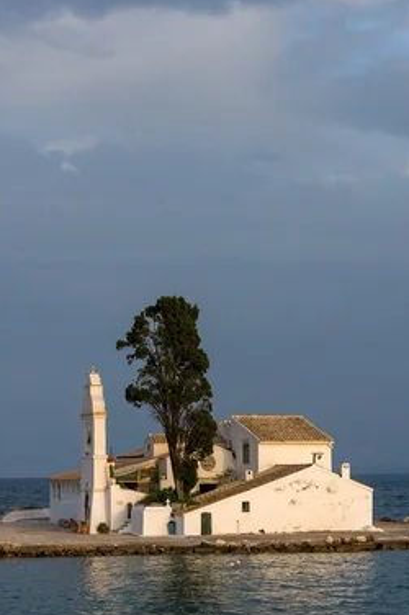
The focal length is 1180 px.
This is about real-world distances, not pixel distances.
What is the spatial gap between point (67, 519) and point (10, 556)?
44.5ft

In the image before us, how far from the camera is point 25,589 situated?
48.4m

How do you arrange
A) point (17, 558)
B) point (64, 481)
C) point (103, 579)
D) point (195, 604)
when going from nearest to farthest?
point (195, 604) < point (103, 579) < point (17, 558) < point (64, 481)

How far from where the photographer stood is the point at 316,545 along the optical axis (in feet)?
198

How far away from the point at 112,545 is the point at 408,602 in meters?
20.1

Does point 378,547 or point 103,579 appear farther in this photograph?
point 378,547

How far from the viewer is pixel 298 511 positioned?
211 ft

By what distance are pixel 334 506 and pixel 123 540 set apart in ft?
39.6

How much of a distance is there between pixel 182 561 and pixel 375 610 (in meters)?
15.5

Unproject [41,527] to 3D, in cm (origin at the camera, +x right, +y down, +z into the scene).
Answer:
(-1050, 1420, 7527)

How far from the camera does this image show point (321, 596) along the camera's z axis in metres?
45.1

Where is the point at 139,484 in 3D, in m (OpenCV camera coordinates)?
(-3.99, 10.97, 72.17)

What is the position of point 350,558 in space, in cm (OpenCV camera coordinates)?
(729, 1251, 5797)

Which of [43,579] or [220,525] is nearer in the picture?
[43,579]

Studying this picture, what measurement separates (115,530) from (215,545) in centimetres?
1036

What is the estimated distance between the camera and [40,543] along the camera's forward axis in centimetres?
6211

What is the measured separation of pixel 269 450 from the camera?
69.2 meters

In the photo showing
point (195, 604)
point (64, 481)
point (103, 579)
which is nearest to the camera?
point (195, 604)

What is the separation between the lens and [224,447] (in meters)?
73.3

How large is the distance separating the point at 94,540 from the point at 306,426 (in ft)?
55.5

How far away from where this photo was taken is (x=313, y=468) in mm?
64236

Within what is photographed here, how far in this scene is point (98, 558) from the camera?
5857cm
